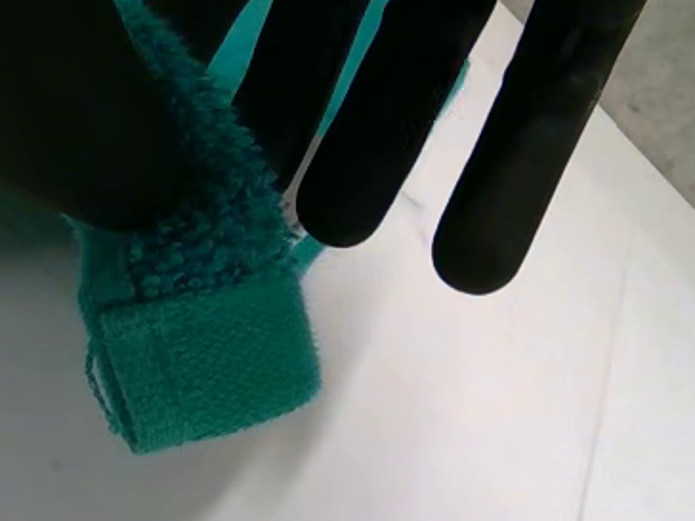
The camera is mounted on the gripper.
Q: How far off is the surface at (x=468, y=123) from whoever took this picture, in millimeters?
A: About 386 mm.
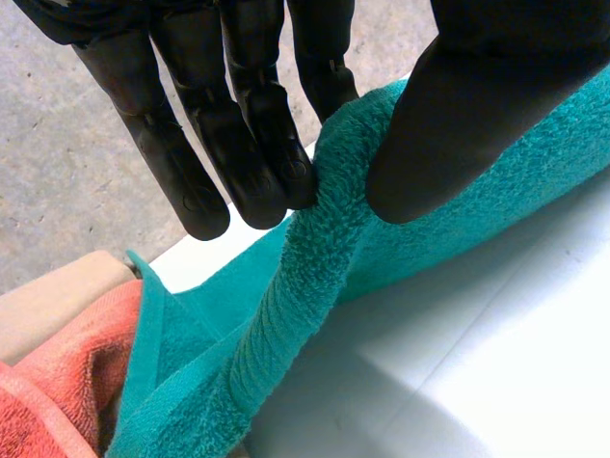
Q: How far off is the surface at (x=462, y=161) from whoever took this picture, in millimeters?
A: About 75 mm.
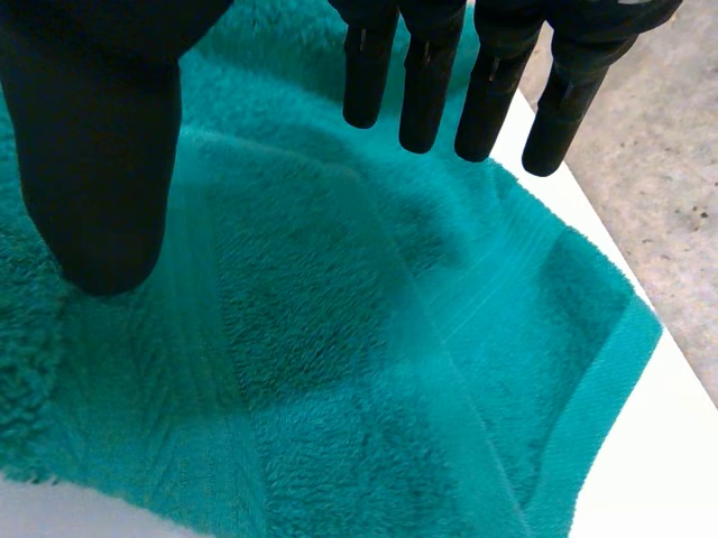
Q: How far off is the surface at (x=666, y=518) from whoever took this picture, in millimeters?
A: About 231 mm.
